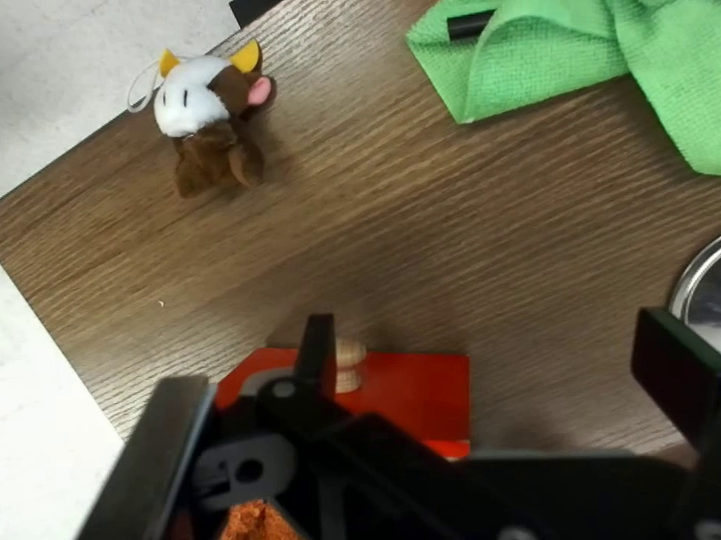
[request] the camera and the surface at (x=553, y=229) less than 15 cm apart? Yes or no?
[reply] No.
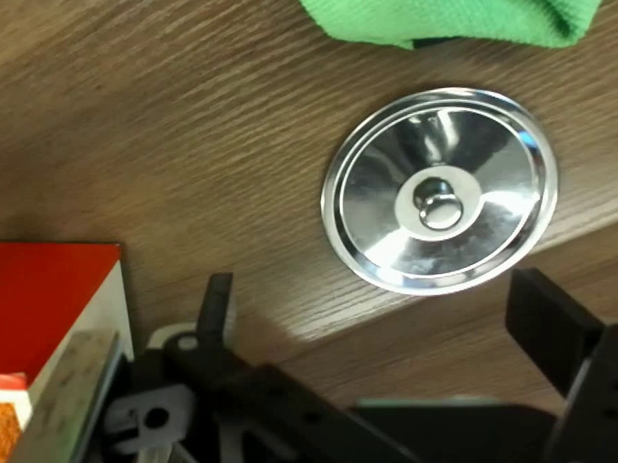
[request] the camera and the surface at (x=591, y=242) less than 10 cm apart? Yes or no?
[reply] No.
